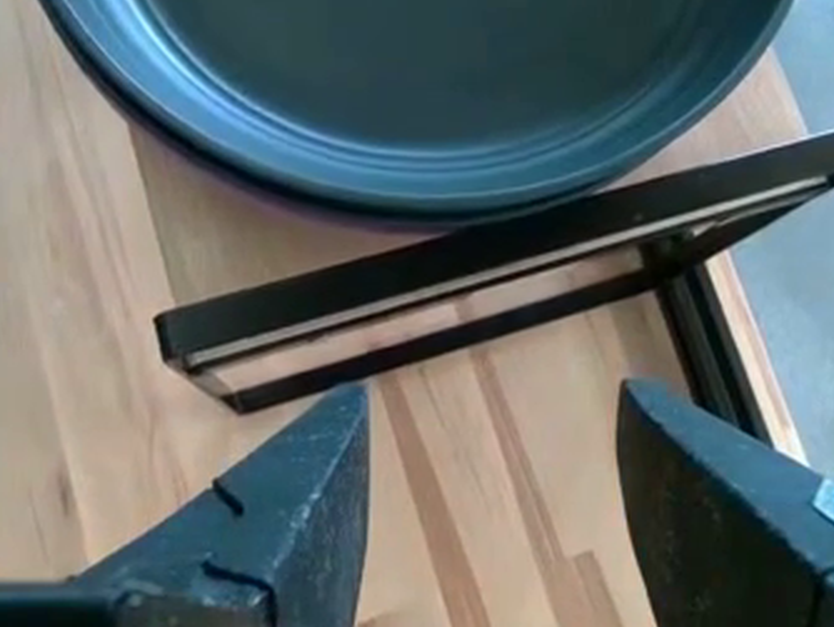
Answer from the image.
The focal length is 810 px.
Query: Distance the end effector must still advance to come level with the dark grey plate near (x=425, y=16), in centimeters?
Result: 11.9
